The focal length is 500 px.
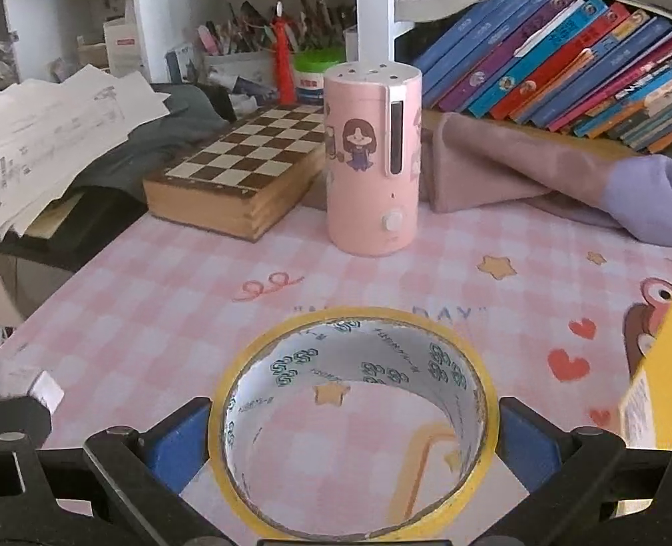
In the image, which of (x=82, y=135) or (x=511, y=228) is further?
(x=82, y=135)

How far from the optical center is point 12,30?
32.16 inches

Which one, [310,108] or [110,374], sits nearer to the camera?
[110,374]

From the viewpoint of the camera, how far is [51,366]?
0.37m

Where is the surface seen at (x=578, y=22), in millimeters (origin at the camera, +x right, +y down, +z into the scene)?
(302, -320, 517)

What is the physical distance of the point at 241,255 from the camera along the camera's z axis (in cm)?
48.0

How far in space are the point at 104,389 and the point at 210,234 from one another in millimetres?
213

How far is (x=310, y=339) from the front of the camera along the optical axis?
0.15 m

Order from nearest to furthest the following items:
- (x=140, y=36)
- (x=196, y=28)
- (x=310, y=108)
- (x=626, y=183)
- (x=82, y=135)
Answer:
(x=626, y=183) < (x=82, y=135) < (x=310, y=108) < (x=140, y=36) < (x=196, y=28)

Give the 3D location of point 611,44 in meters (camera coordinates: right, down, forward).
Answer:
(0.347, -0.294, 0.514)

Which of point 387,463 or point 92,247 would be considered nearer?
point 387,463

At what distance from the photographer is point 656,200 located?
18.23 inches

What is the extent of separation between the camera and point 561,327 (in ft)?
1.25

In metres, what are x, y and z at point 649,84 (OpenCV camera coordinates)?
(0.402, -0.248, 0.516)

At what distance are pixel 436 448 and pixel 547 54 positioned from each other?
51.5 centimetres

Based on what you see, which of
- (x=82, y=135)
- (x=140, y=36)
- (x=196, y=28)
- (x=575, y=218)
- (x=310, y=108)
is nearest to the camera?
(x=575, y=218)

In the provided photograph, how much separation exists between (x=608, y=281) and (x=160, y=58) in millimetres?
782

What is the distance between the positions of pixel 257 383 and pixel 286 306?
27.6cm

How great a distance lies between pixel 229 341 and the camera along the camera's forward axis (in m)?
0.39

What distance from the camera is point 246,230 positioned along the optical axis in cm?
48.6

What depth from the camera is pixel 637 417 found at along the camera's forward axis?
10.66 inches

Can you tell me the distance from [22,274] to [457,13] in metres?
0.70

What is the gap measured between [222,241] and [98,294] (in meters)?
0.14
